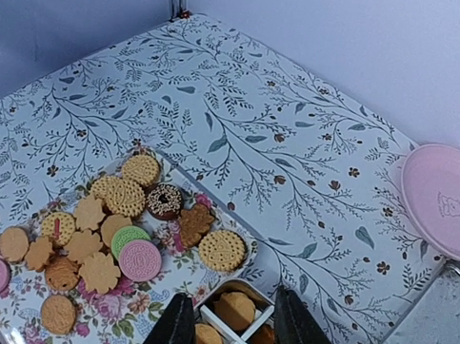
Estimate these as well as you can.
Q: For a grab at the centre of this view, which way would the grab be too far relative to the pink cookie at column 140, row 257, right or left?
A: Right.
Q: If the arm jogs its gripper a bit to the left in the camera image, does that move it toward or away from the pink cookie?
A: Toward.
